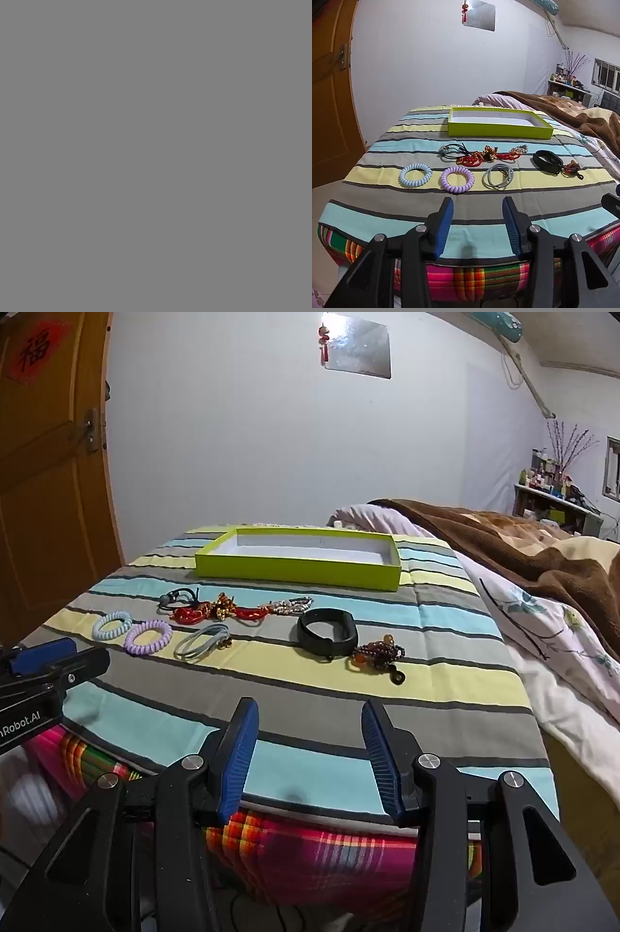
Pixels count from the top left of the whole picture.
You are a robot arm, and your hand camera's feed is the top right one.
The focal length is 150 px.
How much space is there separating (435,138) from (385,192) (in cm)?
18.0

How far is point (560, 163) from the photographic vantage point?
240mm

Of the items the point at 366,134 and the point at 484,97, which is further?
the point at 366,134

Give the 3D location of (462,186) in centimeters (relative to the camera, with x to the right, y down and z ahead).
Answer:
(-0.6, 4.7, 20.4)

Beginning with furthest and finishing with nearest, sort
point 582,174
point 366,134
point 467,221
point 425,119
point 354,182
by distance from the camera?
point 366,134
point 425,119
point 582,174
point 354,182
point 467,221

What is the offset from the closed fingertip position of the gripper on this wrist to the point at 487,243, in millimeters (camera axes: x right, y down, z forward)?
(12, 52, 4)

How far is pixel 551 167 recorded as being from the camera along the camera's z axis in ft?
0.76

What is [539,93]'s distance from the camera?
6.713 feet

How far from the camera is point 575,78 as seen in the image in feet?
5.94

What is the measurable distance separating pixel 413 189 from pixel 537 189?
0.620 feet

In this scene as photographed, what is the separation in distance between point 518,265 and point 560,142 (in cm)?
34.1

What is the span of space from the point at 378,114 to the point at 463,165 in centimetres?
125.3

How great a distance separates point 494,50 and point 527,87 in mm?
813

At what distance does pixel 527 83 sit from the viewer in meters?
1.81

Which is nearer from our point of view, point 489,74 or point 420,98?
point 420,98

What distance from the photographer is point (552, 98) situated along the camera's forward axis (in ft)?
3.21

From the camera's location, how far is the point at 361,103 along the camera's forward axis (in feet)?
3.27

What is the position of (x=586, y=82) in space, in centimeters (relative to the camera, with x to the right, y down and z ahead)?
(207.9, -132.5, 167.1)

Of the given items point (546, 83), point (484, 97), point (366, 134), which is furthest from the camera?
point (546, 83)

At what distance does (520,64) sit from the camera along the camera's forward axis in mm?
1586

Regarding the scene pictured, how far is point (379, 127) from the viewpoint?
1.19 meters

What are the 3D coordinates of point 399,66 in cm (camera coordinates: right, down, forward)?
(-59.5, -77.0, 101.3)

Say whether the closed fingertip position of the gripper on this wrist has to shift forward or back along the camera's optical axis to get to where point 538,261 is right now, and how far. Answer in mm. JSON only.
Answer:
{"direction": "back", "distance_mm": 81}

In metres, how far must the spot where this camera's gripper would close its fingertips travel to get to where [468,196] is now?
0.07

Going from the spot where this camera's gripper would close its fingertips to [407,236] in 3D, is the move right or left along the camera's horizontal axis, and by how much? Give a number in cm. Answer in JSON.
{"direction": "left", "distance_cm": 4.3}

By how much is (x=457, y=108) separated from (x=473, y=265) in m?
0.43

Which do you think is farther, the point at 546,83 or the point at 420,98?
the point at 546,83
